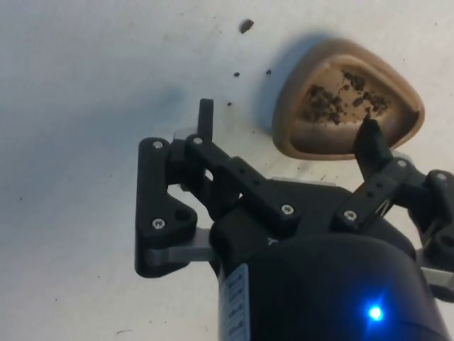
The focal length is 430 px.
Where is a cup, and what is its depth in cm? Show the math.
Position in the image: (346, 99)
Edge pixels: (318, 160), (381, 59)
Size in pixels = sqrt((381 - 318)^2 + (160 - 59)^2) = 119 px
Actual size: about 7.3 cm
Depth = focal length * actual size / size in pixels = 430 * 7.3 / 119 = 26.4 cm
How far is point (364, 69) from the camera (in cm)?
24.4
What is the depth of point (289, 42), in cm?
24.9
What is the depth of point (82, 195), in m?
0.307
